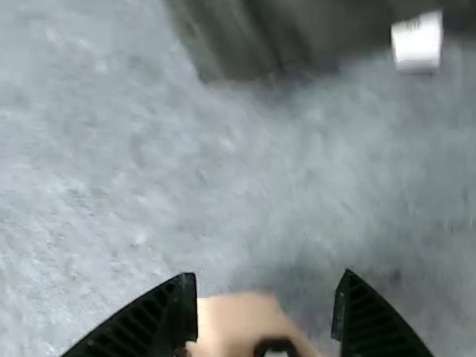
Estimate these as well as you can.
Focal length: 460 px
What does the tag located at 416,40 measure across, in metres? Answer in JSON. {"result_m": 0.018}
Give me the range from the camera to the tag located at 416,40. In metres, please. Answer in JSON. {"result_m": 0.158}
